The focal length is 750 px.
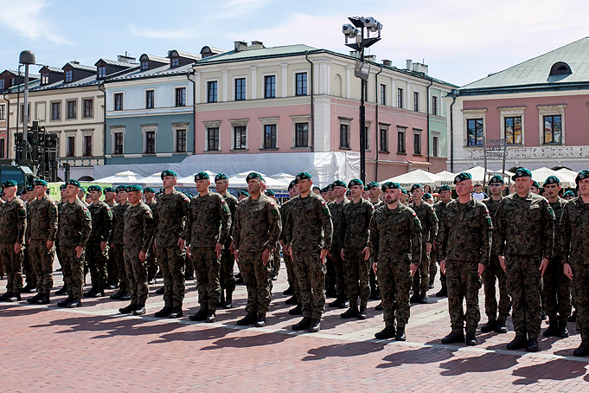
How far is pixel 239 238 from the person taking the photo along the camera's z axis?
34.2ft

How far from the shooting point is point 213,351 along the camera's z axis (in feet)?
28.0

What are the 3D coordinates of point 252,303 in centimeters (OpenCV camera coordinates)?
(-57, 146, 1031)

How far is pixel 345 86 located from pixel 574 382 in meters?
39.2

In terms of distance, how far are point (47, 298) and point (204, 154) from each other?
3610 centimetres

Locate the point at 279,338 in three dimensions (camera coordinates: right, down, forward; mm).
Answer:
(-179, 1755, 9328)

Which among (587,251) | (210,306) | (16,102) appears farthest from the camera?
(16,102)

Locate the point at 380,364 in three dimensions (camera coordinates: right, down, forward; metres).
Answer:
(0.89, 1.75, 7.83)

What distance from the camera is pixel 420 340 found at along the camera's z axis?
9147 millimetres

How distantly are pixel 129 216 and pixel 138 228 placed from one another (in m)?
0.27

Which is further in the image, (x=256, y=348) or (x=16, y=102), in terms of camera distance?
(x=16, y=102)

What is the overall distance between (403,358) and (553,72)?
34.6 m

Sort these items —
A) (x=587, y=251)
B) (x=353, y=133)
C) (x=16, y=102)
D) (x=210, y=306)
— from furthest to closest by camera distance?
(x=16, y=102) > (x=353, y=133) > (x=210, y=306) > (x=587, y=251)

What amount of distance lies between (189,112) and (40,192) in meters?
36.9

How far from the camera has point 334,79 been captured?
146 feet

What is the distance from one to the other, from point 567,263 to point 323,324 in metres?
3.47

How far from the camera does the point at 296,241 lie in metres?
10.2

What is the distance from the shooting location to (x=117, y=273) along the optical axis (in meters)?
14.2

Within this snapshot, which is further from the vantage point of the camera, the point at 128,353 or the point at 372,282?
the point at 372,282

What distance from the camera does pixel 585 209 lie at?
331 inches

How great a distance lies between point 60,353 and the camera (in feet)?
27.5

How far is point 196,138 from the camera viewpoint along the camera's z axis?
4886 centimetres

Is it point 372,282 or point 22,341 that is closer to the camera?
point 22,341
